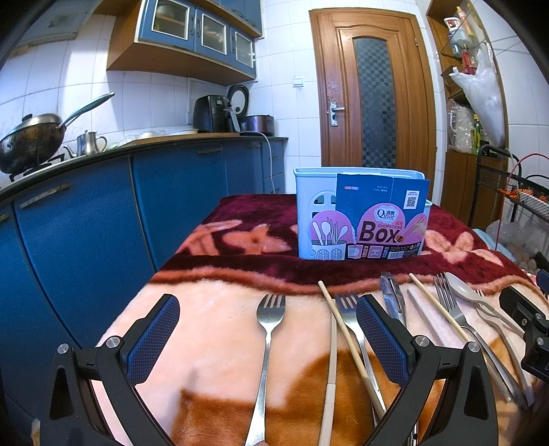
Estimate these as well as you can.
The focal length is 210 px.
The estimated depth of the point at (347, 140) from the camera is 131 cm.
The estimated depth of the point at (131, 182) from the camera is 51 cm.
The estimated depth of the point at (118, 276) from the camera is 50 cm.
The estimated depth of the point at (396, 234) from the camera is 23 cm.
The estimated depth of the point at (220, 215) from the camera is 43 cm.
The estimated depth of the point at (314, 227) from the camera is 25 cm.
